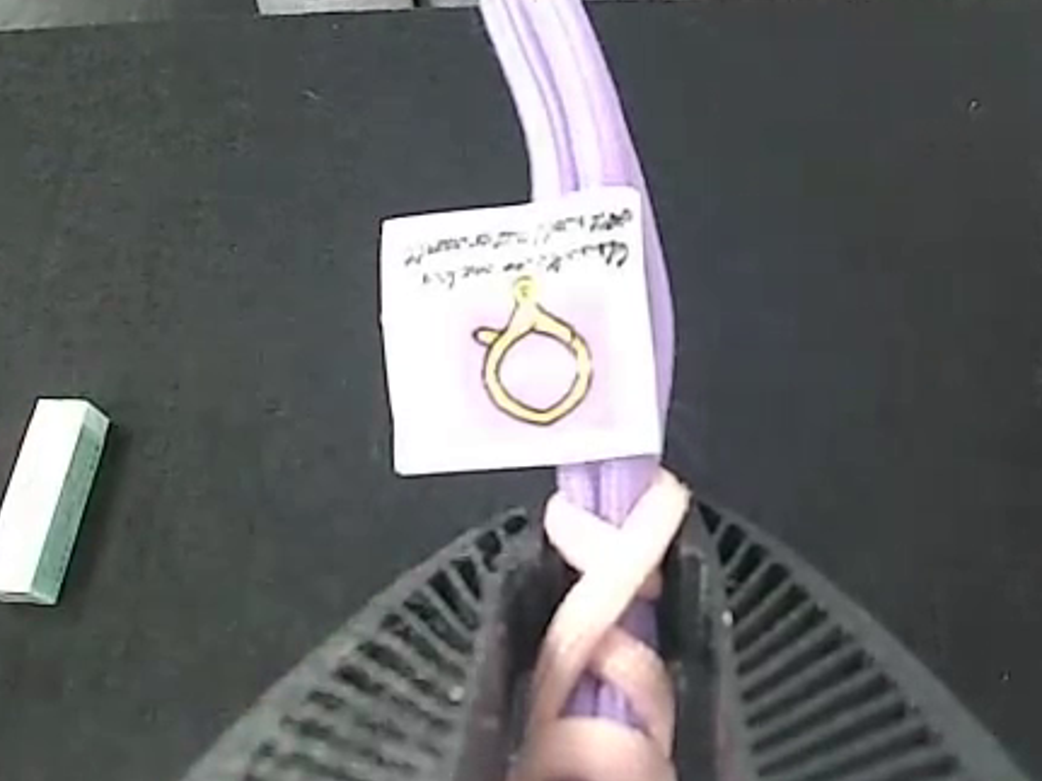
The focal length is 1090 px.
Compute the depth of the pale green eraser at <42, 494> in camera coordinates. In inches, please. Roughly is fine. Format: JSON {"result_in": 13}
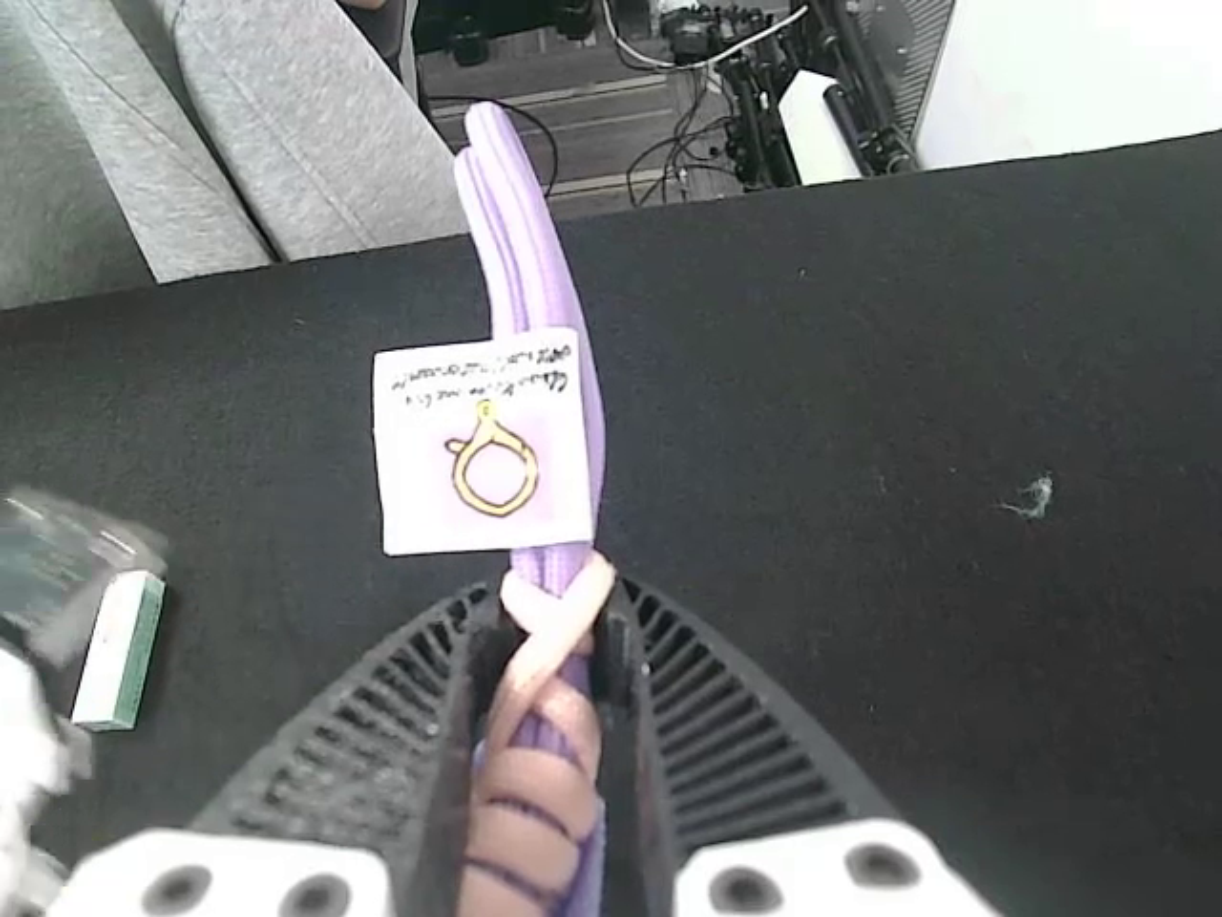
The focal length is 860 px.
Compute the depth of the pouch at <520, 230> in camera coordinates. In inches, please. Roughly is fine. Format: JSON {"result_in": 5}
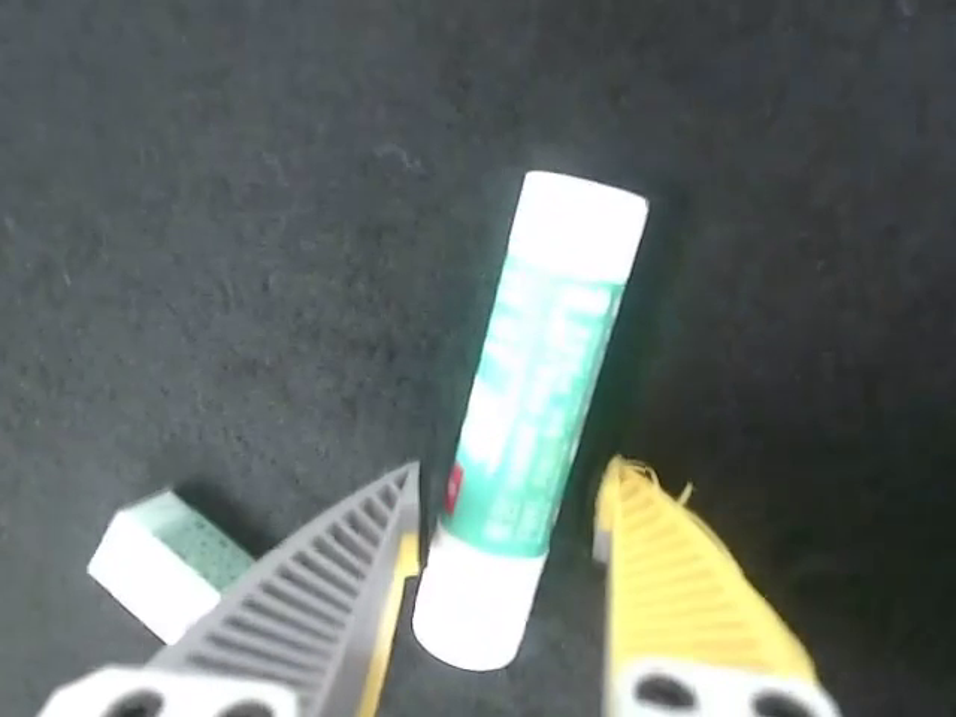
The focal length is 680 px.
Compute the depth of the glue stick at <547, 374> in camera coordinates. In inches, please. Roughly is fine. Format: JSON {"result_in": 5}
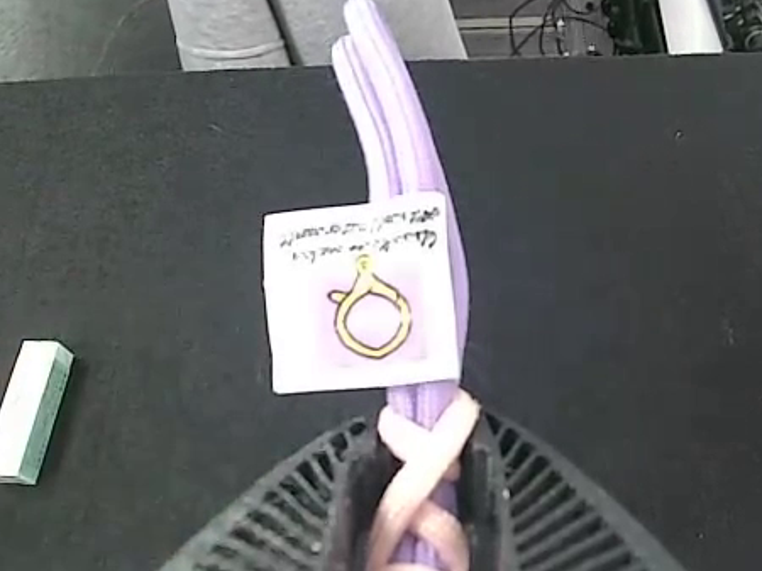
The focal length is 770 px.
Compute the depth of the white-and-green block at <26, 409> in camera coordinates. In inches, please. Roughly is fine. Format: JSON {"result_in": 13}
